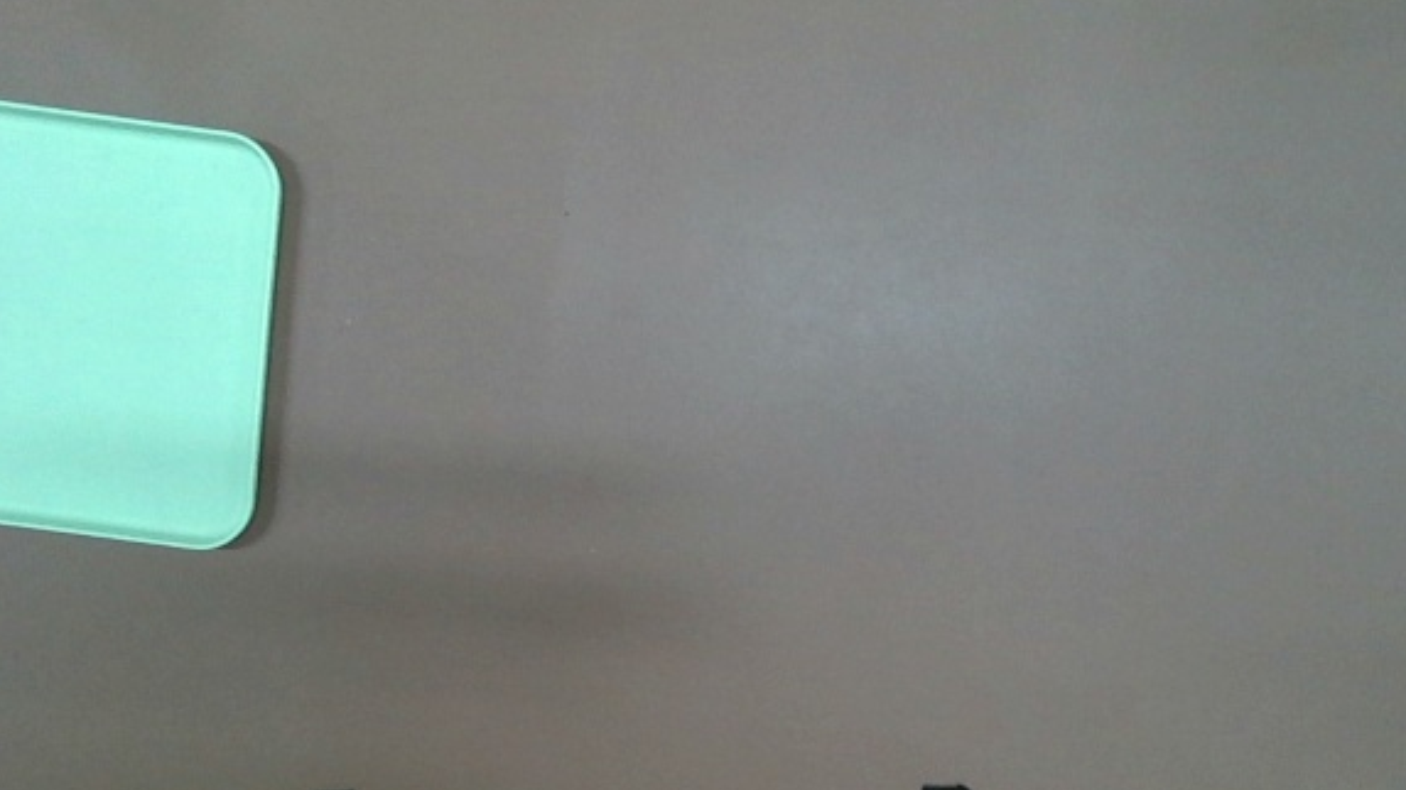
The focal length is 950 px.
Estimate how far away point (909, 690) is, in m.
0.62
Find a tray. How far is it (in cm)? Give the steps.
Pixel: (92, 246)
Edge pixels: (65, 530), (100, 117)
Span in pixels = sqrt((100 - 65)**2 + (530 - 117)**2) = 414 px
True span ~ 26.6 cm
Depth = focal length * true span / span in pixels = 950 * 26.6 / 414 = 61.0 cm
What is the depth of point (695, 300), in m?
0.60
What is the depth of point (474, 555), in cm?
61.9
